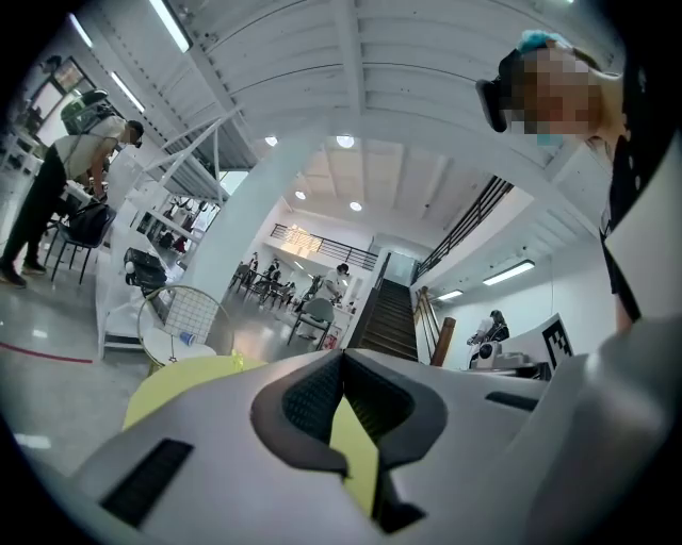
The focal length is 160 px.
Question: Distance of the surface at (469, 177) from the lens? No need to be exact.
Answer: 387 cm

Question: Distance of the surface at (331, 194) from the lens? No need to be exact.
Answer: 772 cm

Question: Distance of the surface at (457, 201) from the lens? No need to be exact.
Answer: 494 cm

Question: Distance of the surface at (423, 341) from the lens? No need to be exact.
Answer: 310 cm

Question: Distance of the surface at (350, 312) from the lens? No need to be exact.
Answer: 281 cm

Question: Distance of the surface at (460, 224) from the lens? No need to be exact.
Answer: 327 cm

